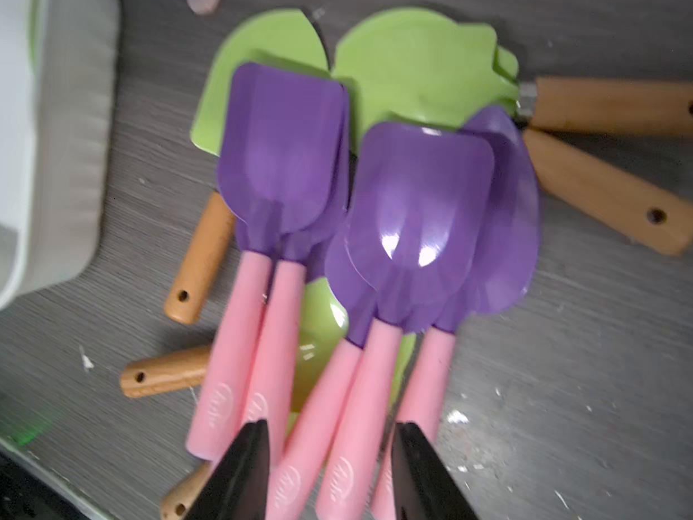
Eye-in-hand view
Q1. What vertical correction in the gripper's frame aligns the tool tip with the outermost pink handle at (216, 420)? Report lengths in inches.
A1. 3.2 inches down

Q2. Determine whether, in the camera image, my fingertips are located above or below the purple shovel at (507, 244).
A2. below

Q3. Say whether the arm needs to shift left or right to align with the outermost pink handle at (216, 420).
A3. left

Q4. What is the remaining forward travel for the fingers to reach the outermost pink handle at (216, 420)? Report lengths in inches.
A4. 2.7 inches

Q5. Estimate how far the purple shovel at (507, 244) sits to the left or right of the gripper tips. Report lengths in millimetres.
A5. 83 millimetres to the right

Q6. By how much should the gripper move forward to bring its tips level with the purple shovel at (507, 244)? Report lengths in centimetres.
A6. 10.1 centimetres

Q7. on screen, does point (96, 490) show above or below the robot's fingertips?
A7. below

